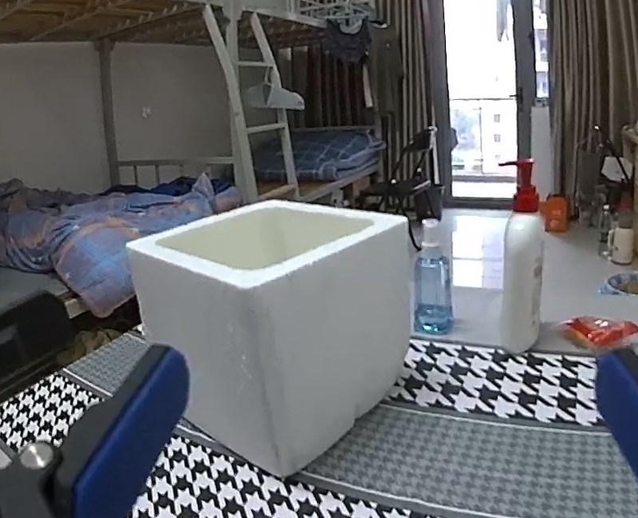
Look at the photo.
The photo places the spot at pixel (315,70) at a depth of 4.14 m.
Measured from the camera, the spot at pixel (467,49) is 3.68 m away.
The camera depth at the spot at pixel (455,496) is 0.31 m.
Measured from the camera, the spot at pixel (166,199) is 1.85 m away.
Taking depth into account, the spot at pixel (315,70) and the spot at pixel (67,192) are 2.66 m apart.
